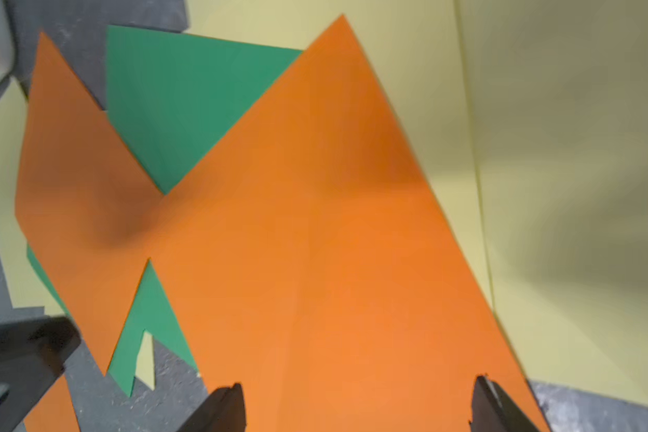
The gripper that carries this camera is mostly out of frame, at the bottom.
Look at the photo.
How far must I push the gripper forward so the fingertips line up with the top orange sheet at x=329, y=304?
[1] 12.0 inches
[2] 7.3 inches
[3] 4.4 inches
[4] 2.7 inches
4
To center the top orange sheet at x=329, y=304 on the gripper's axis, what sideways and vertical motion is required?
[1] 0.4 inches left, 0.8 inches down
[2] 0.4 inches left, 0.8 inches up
1
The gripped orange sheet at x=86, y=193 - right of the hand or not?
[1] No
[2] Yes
1
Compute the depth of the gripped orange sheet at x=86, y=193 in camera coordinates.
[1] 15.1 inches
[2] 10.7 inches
2
